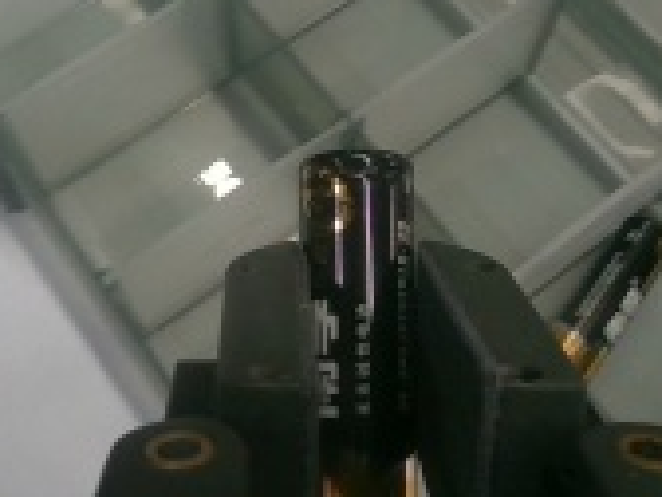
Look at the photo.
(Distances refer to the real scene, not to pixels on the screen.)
Quick check: how far is the spot at x=5, y=349 from the spot at x=557, y=455? A rough figure will do. Tell me briefly. They're about 0.17 m apart.
What's the distance to the spot at x=360, y=443 from the camera position? A rough figure will do. Tell me briefly. 0.09 m or so.
From the camera, how far is the spot at x=92, y=96? A rough figure will do. Tell me briefly. The depth is 0.20 m.
Quick one: the spot at x=21, y=29 or the spot at x=557, y=455, which is farther out from the camera? Tell me briefly. The more distant is the spot at x=21, y=29.
what is distance of the spot at x=5, y=349 to the camera
A rough figure will do. Tell me briefly. Around 0.21 m.
I want to know how far the spot at x=171, y=317 is from the camera. A rough figure will do. Tell me briefly. 0.21 m.
Give me the range from the camera to the spot at x=72, y=329. A rough figure will do. Tell me briefly. Around 0.21 m.
Report the point-to-point distance between the spot at x=92, y=96 and the spot at x=360, y=443. A rough figure will do. Tell me briefly. roughly 0.14 m
